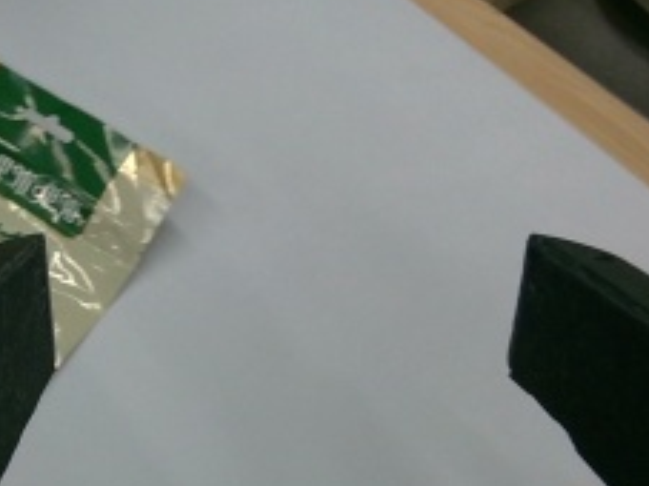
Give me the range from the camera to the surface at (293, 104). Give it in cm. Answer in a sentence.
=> The z-distance from the camera to the surface at (293, 104) is 33.5 cm.
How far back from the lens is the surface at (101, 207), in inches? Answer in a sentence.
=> From the lens, the surface at (101, 207) is about 9.8 in away.
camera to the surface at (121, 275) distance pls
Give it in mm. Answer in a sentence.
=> From the lens, the surface at (121, 275) is about 247 mm away.
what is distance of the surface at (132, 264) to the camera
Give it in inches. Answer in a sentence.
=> Along the camera's viewing axis, the surface at (132, 264) is 9.8 in out.
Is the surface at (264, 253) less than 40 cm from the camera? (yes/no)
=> yes
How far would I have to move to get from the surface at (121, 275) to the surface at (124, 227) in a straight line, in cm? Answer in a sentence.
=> The distance of the surface at (121, 275) from the surface at (124, 227) is about 2.0 cm.
